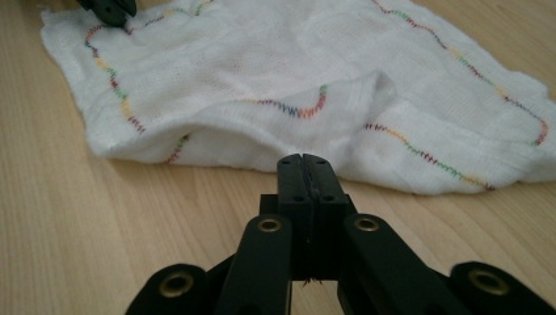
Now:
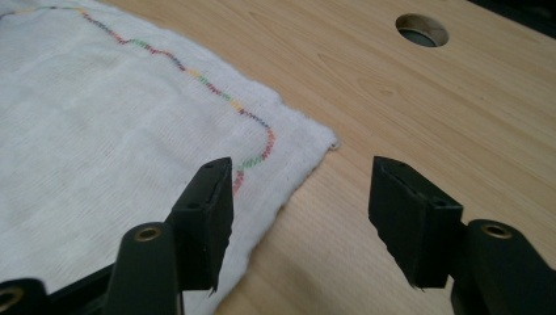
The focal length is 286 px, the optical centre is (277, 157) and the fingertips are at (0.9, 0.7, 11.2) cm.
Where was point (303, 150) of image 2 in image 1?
out of view
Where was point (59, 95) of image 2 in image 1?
[343, 47]
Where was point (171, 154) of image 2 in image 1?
[447, 121]
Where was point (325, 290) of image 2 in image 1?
out of view
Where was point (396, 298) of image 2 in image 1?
out of view
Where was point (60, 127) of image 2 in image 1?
[349, 75]
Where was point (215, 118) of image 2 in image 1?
[482, 99]
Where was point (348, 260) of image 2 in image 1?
out of view
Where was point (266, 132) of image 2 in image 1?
[539, 121]
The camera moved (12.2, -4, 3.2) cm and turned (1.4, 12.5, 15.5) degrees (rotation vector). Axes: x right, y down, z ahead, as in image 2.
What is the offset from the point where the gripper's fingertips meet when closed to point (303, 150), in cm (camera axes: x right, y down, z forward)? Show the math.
In image 1: out of view, so can't triangulate
Depth ≈ 18.0 cm
Right of the camera = (x - centre x) × depth / focal length = (303 - 277) × 18.0 / 286 = 1.6 cm
Down from the camera = (y - centre y) × depth / focal length = (150 - 157) × 18.0 / 286 = -0.4 cm
From the fingertips = (right, down, depth) - fingertips = (1.6, -0.4, 18.0) - (0.9, 0.7, 11.2) = (0.7, -1.1, 6.8) cm
Between the fingers? no
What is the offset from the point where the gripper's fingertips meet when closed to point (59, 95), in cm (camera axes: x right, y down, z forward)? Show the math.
In image 1: (343, 47)
Lens distortion: small
Without the rotation = (343, 47) rotated by (-1.4, -12.5, -15.5) degrees = (250, 51)
Parallax in x = 250 - 59 = 191 px
Pixels from centre = 250 - 277 = -27 px
Depth = (focal length × move right - pixels from centre × move ahead) / parallax = (286 × 12.2 - (-27) × 3.2) / 191 = (3489.2 - (-86.4)) / 191 = 3575.6 / 191 = 18.7 cm
Right of the camera ≈ -14.4 cm
Down from the camera ≈ -4.1 cm
From the fingertips = (right, down, depth) - fingertips = (-14.4, -4.1, 18.7) - (0.9, 0.7, 11.2) = (-15.3, -4.8, 7.5) cm
Between the fingers? no
